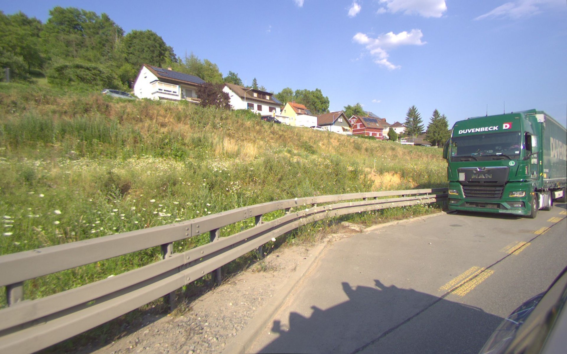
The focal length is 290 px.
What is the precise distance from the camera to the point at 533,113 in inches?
434

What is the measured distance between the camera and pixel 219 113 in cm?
2939

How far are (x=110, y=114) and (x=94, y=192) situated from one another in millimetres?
15973

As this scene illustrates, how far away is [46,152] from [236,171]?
26.7ft

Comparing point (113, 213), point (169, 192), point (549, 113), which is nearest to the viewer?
point (113, 213)

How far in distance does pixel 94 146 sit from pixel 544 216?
2085 centimetres

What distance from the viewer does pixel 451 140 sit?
448 inches

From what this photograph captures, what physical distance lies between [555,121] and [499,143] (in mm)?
3099

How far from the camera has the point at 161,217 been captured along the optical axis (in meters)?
6.18

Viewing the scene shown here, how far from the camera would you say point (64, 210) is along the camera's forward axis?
5.79 meters

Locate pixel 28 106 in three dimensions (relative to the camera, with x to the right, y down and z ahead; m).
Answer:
(-15.56, -4.02, 18.18)

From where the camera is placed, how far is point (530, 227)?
8289 millimetres

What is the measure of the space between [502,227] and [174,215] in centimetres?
872

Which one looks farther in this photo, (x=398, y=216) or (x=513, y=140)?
(x=513, y=140)

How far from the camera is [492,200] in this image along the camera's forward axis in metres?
10.2

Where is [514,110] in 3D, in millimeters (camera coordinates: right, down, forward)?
(8228, -2118, 10254)

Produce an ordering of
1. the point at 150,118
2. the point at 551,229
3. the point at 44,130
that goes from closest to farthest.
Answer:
the point at 551,229 < the point at 44,130 < the point at 150,118

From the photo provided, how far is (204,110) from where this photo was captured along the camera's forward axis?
28072 millimetres

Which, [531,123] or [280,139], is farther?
[280,139]

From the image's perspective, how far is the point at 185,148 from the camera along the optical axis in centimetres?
2020

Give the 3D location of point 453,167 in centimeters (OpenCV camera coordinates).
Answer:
(667, -24, 1126)

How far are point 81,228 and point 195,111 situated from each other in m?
22.2

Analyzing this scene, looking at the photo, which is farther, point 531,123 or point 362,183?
point 362,183
